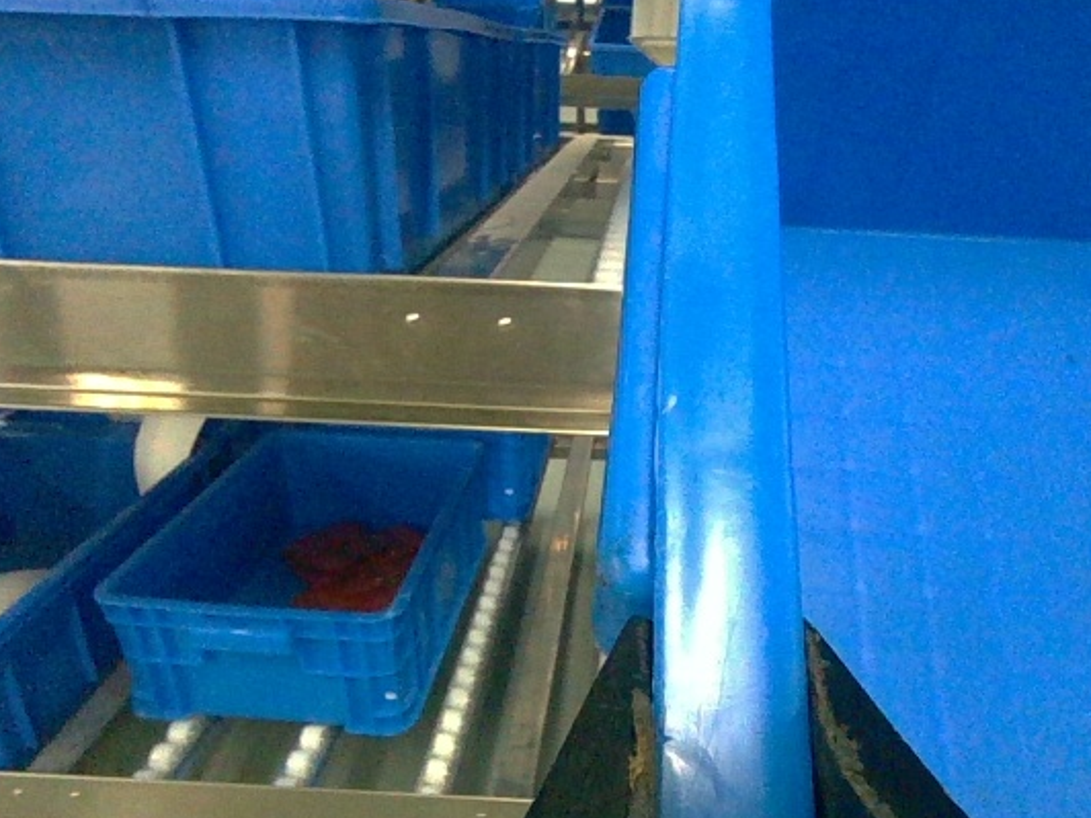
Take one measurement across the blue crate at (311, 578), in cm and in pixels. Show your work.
Real size ≈ 38.1 cm
Endpoints: (128, 563), (467, 591)
Size in pixels = √((467 - 128)² + (591 - 563)²) = 340 px
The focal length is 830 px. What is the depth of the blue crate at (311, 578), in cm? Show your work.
Depth = focal length × real size / size in pixels = 830 × 38.1 / 340 = 93.0 cm
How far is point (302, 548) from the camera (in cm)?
114.4
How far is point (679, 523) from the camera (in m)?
0.089
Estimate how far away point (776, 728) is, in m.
0.081
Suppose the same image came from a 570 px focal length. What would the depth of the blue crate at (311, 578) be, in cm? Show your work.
Depth = focal length × real size / size in pixels = 570 × 38.1 / 340 = 63.9 cm
